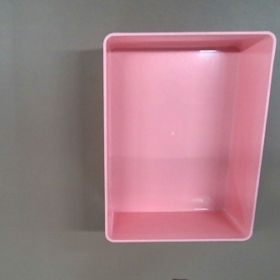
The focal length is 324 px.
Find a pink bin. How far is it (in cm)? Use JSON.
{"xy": [252, 134], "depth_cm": 50.5}
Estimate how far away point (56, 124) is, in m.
0.577
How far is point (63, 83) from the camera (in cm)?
55.7
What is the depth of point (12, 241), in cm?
64.0
